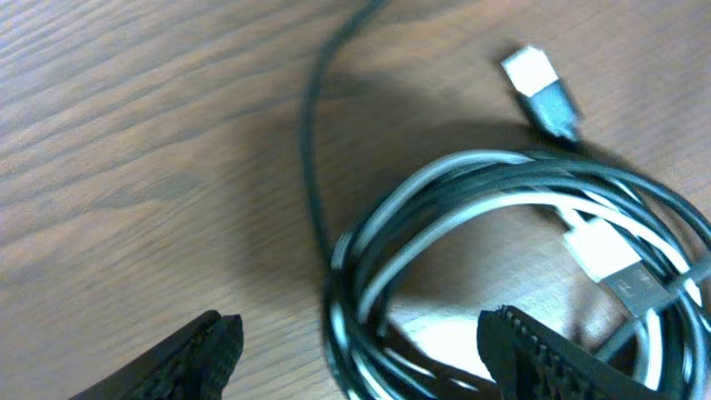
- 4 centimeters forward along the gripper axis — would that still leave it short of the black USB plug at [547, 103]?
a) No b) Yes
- b
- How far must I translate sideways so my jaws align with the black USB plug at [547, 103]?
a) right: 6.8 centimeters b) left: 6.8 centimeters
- a
